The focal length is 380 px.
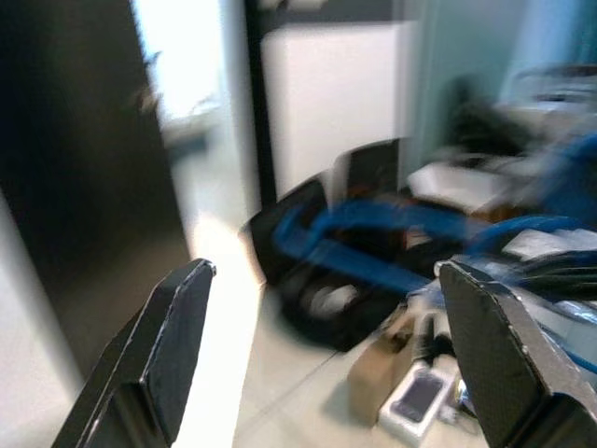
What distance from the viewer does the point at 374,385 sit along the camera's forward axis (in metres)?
0.944

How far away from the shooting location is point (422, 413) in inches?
38.59

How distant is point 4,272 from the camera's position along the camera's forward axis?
80.7cm

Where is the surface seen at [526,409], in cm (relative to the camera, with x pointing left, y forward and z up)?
(-4.1, 6.9, -3.4)

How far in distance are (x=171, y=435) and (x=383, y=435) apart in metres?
1.107

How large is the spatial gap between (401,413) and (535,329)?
3.463 ft

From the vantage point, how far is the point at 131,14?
3.049 ft

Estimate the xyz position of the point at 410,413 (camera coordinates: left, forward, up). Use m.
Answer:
(-0.287, 0.991, -0.500)

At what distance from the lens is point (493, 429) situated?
7.9 centimetres

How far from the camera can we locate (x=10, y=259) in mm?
812

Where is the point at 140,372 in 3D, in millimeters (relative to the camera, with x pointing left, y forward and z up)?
(29, 68, -27)

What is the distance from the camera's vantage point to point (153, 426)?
7.2 cm

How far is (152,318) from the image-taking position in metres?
0.080

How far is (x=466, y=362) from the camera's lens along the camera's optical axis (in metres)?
0.091
